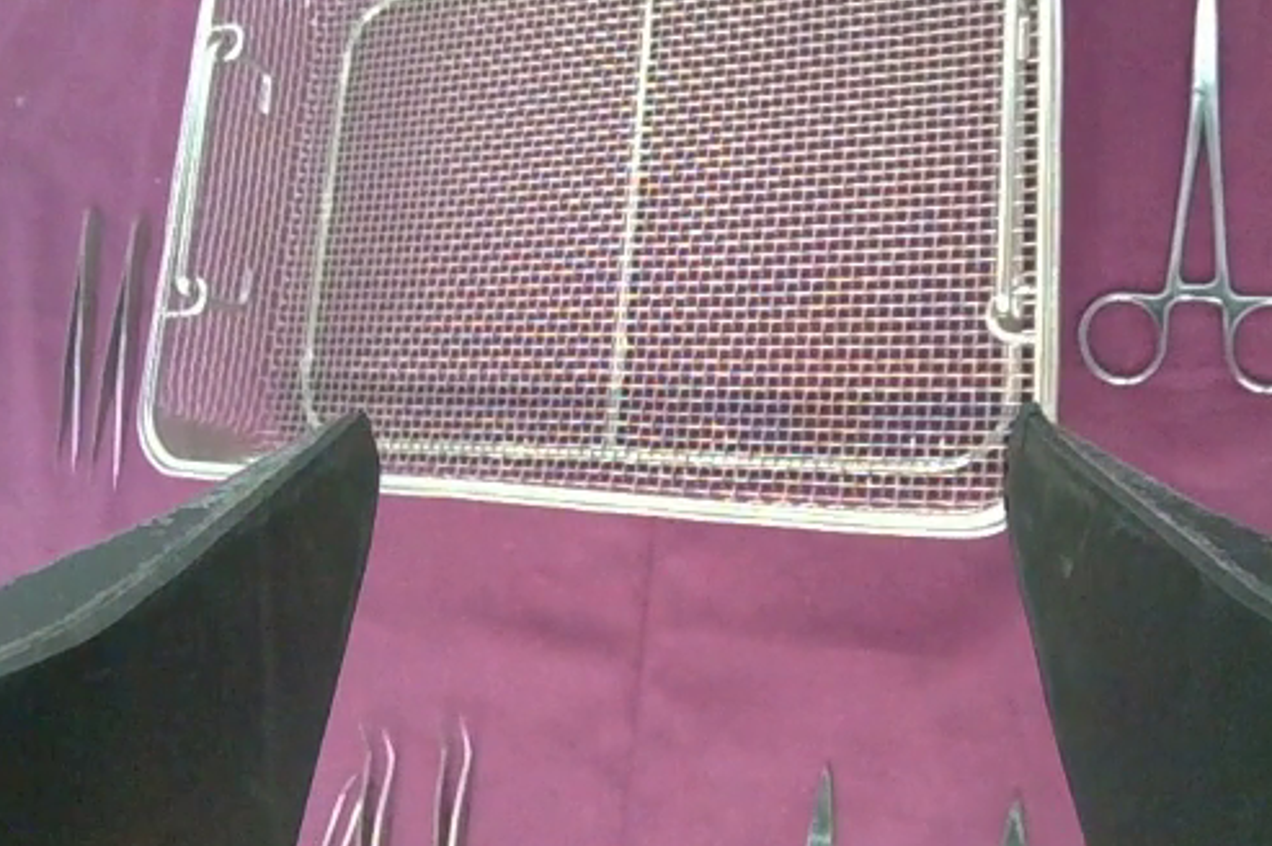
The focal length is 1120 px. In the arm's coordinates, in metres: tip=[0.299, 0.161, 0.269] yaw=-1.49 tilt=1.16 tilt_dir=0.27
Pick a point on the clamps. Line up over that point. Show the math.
Clamps: at (1206, 86)
Going straight down, the gripper lands at: (950, 515)
Gap right in the picture: about 0.084 m
Gap up in the picture: about 0.146 m
Picture right, in the arm's axes = (cos(yaw), sin(yaw)) = (cos(-1.49), sin(-1.49)) = (0.081, -0.997)
Picture up, in the arm's axes = (-sin(yaw), cos(yaw)) = (0.997, 0.081)
Move = gap right * picture right + gap up * picture up = 0.084 * (0.081, -0.997) + 0.146 * (0.997, 0.081) = (0.152, -0.072) m
Target = tip + move = (0.299, 0.161) + (0.152, -0.072) = (0.451, 0.089) m
Length of the move = sqrt(0.152^2 + (-0.072)^2) = 0.168 m
Already lined up (within 0.02 m)? 0.168 >= 0.02, so no
